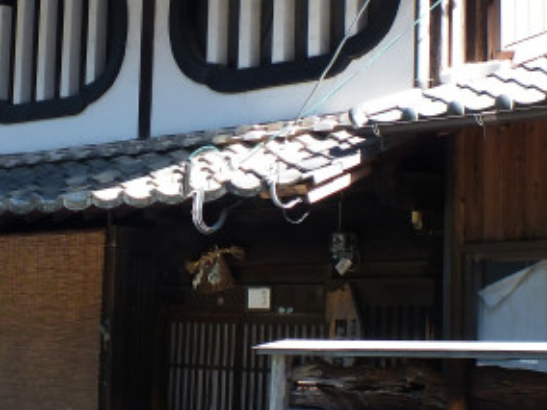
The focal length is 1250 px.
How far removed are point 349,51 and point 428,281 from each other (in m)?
1.83

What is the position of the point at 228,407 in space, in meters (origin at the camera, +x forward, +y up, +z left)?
(9.91, -1.59, 0.36)

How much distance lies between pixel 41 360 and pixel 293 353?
4218 mm

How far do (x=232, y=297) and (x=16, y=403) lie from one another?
217 cm

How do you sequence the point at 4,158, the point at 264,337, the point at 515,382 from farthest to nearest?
the point at 4,158
the point at 264,337
the point at 515,382

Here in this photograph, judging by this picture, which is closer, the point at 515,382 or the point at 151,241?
the point at 515,382

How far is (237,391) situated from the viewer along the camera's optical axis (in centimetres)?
988

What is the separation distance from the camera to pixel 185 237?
10366mm

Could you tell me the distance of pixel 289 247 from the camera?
31.7 ft

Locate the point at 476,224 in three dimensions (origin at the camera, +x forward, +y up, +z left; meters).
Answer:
(8.29, -0.12, -1.32)

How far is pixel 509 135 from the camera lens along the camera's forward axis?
26.9 feet

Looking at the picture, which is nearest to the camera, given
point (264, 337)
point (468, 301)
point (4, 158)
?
point (468, 301)

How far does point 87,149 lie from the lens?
11.0 m

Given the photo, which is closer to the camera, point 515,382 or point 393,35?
point 515,382

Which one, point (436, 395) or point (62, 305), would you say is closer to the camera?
point (436, 395)

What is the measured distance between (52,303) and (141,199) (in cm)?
243

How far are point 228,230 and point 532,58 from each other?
272 cm

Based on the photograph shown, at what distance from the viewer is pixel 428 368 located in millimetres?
6636

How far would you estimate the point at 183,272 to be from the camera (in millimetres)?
10425

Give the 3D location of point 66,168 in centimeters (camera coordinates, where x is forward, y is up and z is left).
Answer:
(1058, 31, 176)

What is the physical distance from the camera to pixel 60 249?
10.5 m

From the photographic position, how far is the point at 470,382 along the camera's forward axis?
6.36 metres

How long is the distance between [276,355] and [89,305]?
356 centimetres
